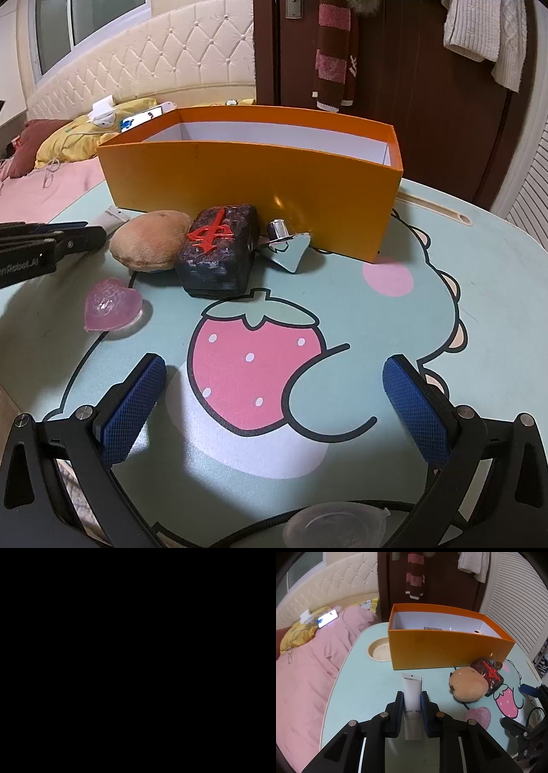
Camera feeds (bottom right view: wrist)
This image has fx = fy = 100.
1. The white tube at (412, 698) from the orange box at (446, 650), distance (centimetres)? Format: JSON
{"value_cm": 7.3}
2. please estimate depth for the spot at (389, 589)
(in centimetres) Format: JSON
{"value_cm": 54.5}
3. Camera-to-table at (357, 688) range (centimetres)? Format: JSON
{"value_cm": 13.2}
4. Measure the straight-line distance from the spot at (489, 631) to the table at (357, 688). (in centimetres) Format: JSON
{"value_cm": 30.6}
